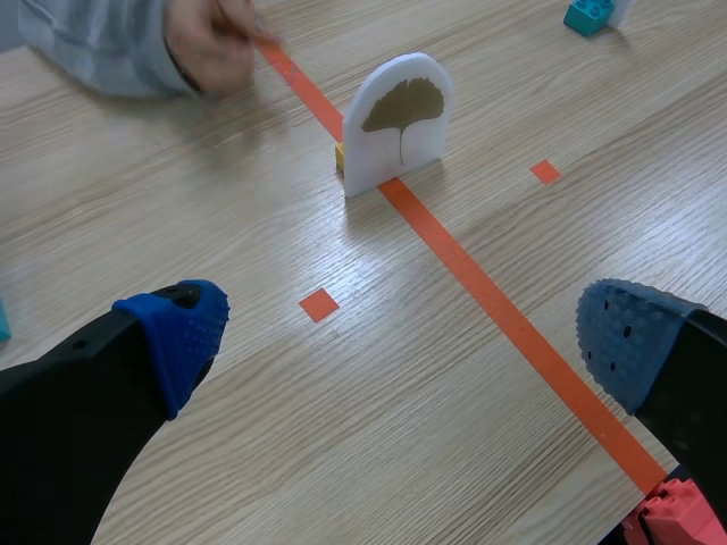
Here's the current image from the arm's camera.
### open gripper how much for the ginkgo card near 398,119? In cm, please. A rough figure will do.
8 centimetres

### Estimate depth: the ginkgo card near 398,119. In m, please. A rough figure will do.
0.30 metres

